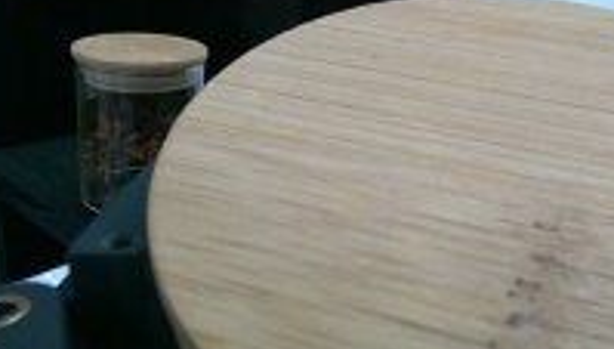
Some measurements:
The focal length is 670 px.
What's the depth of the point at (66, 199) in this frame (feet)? approximately 1.3 ft
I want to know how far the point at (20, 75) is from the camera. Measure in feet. approximately 4.4 ft
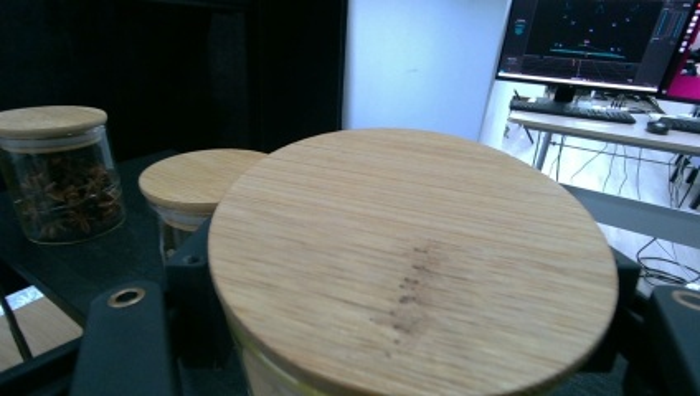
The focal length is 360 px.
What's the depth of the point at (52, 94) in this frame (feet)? approximately 3.4 ft
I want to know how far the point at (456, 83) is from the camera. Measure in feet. approximately 5.3 ft
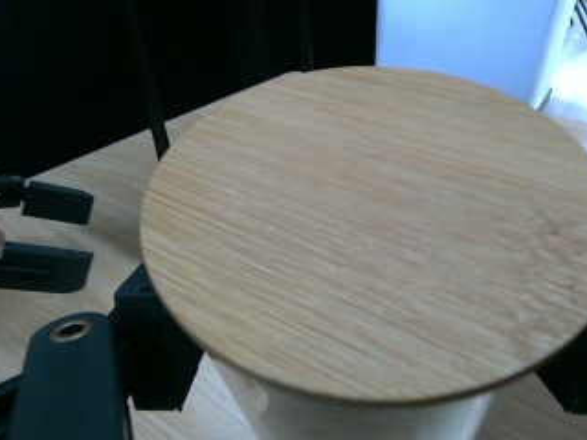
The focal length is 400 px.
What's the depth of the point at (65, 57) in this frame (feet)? approximately 3.5 ft
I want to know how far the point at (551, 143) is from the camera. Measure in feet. approximately 0.3 ft
